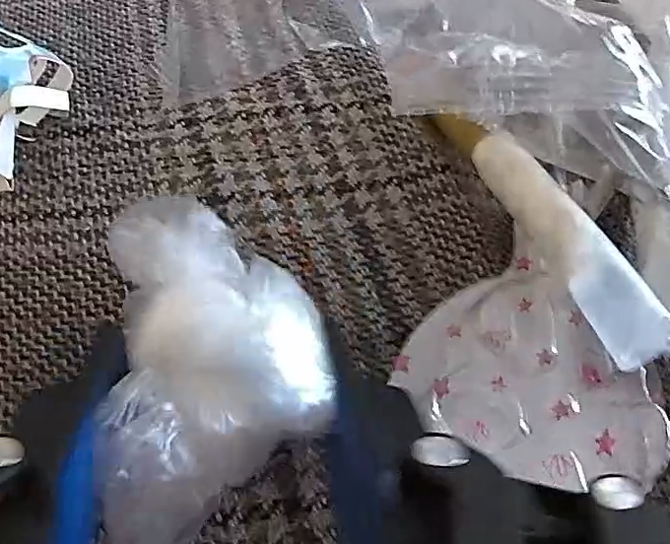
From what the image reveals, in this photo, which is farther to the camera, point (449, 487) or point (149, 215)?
point (149, 215)

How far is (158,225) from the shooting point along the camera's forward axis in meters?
0.11

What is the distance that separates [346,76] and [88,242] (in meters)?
0.09

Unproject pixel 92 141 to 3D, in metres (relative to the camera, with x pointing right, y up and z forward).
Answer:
(-0.064, 0.034, 0.149)

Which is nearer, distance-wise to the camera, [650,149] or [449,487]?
[449,487]

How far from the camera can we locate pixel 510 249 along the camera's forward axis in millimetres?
150

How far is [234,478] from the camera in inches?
3.78

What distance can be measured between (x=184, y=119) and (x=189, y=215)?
55mm

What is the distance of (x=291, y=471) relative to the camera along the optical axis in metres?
0.12

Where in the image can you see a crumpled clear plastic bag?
[210,369]

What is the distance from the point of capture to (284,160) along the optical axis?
0.509 ft

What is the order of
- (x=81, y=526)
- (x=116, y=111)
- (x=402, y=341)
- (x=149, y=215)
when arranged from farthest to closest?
(x=116, y=111) → (x=402, y=341) → (x=149, y=215) → (x=81, y=526)

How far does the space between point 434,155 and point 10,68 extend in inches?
4.45

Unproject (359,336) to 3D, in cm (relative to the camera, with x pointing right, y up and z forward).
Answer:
(0.5, -1.4, 13.3)

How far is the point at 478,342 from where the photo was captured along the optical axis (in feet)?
0.44

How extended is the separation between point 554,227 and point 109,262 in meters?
0.10

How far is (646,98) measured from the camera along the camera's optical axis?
0.13m

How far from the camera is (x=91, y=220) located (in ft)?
0.45
